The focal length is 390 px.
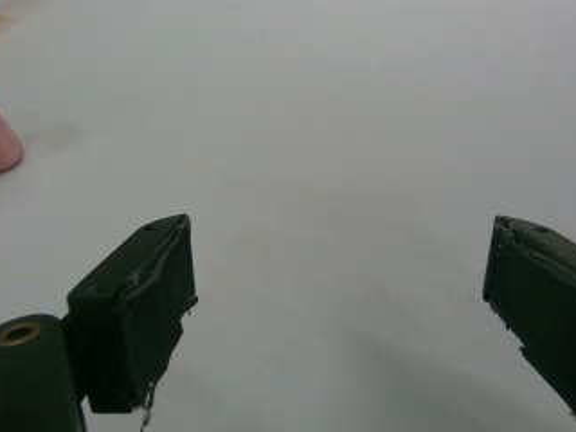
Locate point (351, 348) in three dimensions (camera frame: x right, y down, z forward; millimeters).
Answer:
(23, 47, 139)

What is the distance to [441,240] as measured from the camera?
163 mm

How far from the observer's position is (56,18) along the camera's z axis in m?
0.38

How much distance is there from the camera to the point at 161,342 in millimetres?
78

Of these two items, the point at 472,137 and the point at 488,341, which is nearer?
the point at 488,341

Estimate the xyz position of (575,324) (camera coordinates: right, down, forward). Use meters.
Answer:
(0.050, 0.019, 0.066)

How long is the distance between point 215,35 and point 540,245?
11.87 inches

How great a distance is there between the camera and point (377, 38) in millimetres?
278

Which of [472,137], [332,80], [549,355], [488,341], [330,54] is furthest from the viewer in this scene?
[330,54]

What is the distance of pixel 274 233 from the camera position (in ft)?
0.58

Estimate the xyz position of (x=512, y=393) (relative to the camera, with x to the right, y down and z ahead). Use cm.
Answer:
(7.3, 5.8, 12.3)

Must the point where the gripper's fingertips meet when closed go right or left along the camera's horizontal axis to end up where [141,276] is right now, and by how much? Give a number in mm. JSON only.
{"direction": "left", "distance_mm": 40}

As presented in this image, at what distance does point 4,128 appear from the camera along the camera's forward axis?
0.22 metres

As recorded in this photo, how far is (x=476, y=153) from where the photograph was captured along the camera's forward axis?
192 millimetres

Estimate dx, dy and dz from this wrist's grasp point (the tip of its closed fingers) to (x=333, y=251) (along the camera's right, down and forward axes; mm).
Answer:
(6, 9, 55)

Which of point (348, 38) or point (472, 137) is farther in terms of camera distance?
point (348, 38)

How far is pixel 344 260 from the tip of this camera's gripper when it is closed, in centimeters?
5.4

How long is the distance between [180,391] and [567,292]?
12.2 centimetres

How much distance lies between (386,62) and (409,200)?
0.404 ft

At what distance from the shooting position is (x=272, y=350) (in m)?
0.14

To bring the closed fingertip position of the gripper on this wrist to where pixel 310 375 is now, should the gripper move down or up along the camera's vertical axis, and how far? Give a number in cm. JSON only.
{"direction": "down", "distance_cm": 4.9}

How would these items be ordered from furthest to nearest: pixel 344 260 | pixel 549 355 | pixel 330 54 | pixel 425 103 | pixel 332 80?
pixel 330 54 > pixel 332 80 > pixel 425 103 > pixel 344 260 > pixel 549 355

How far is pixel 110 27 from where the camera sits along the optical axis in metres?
0.35

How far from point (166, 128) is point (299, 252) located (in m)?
0.12

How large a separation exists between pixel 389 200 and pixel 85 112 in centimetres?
20.6

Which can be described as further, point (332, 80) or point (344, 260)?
point (332, 80)

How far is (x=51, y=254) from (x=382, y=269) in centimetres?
15.1
